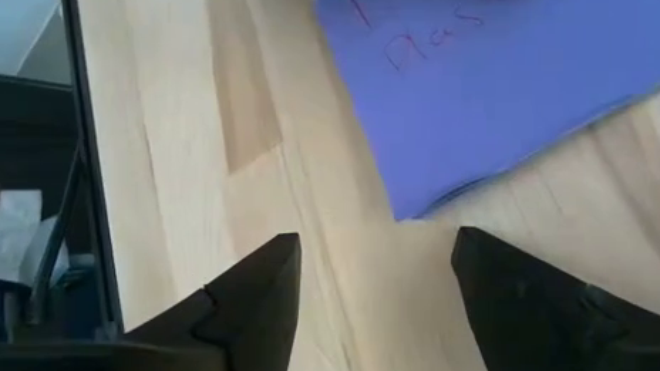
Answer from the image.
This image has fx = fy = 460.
From the look of it, point (246, 9) is 150 mm from the camera.
The distance between the camera and point (529, 304) comes out to 73 mm.
The distance separating point (529, 304) and point (246, 9) is roughly 123 mm.
Point (482, 33) lies at roughly 99 mm from the camera.
Comparing point (507, 249) with point (305, 87), the object at greater depth is point (305, 87).
The camera is separated from point (591, 43) by 84 mm.
